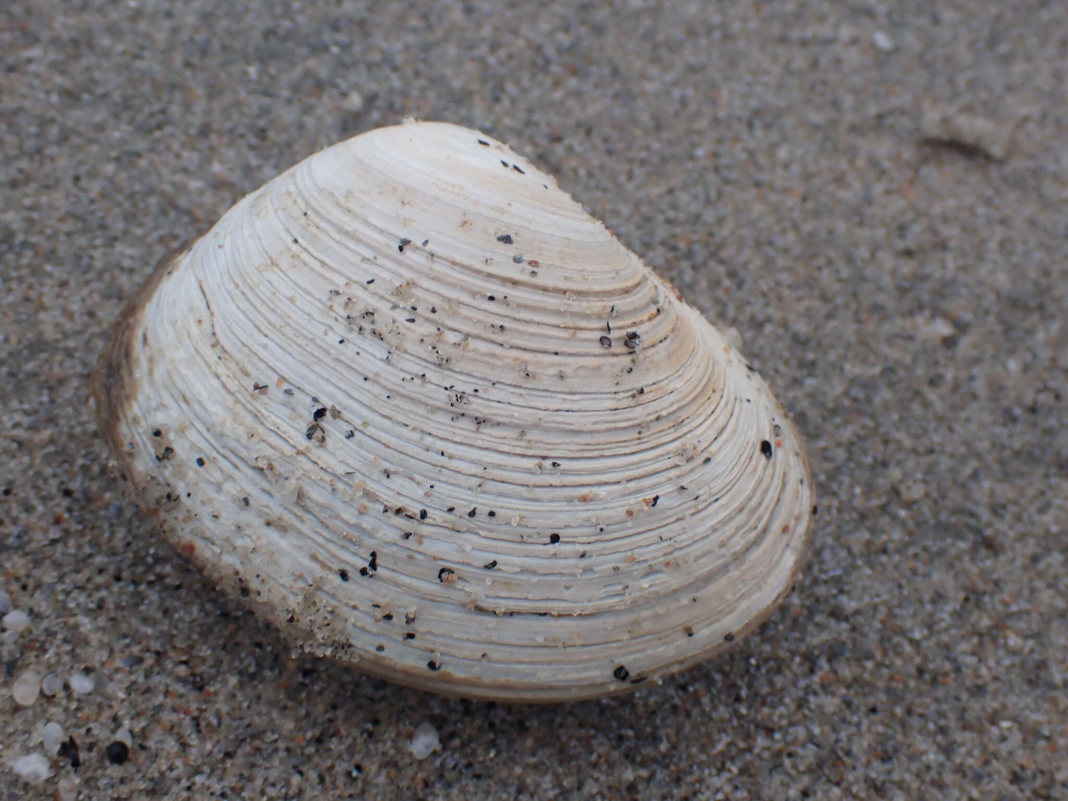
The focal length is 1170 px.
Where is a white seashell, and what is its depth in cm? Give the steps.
Pixel: (452, 427)
Edges: (142, 294), (793, 577)
Apparent span = sqrt((793 - 142)**2 + (577 - 294)**2) = 710 px
Actual span ~ 3.4 cm
Depth = focal length * actual span / apparent span = 1170 * 3.4 / 710 = 5.6 cm
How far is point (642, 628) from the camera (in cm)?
5.6
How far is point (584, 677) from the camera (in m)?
0.056
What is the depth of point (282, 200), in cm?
5.9
